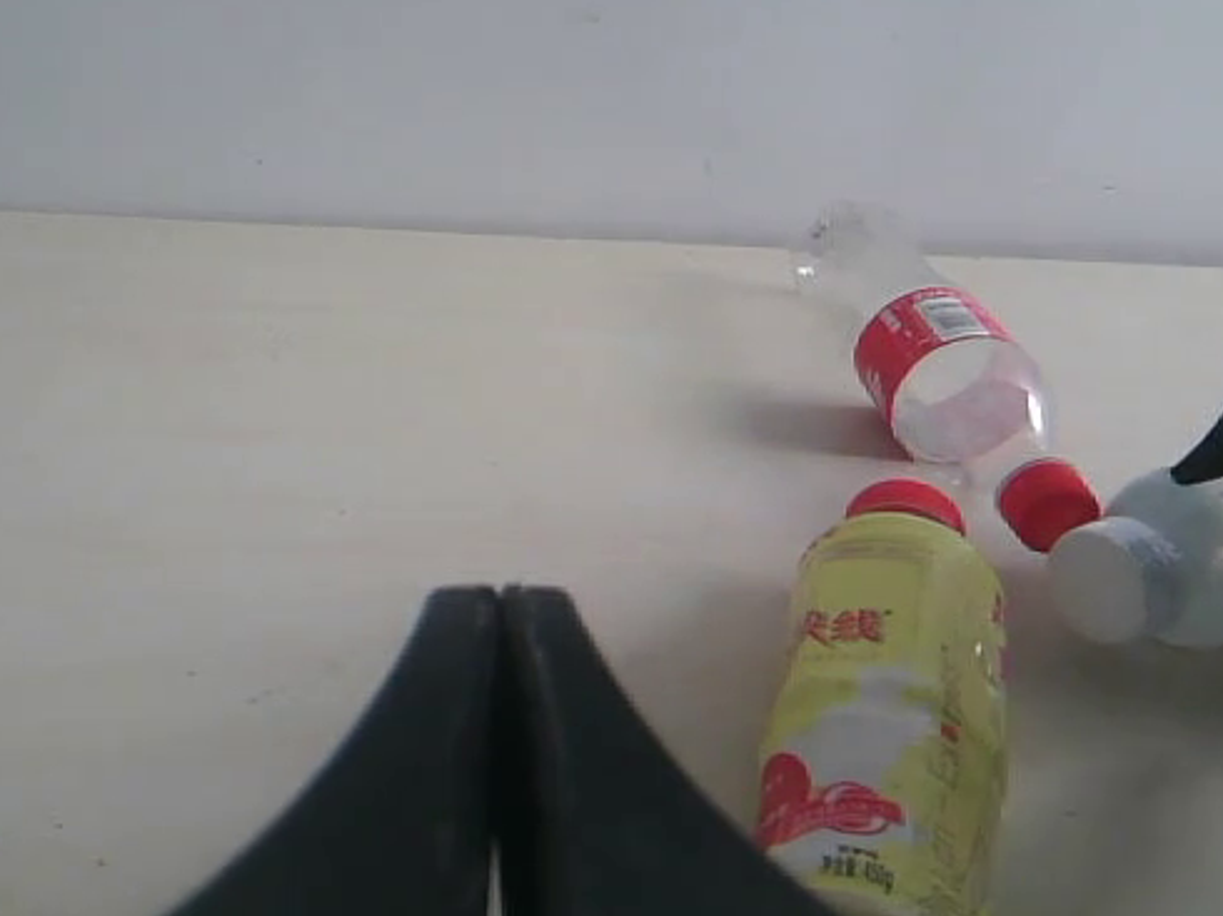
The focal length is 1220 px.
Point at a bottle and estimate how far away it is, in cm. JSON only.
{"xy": [887, 725], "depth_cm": 31.1}
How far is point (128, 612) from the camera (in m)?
0.404
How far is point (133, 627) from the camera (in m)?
0.398
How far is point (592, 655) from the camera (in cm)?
10.1
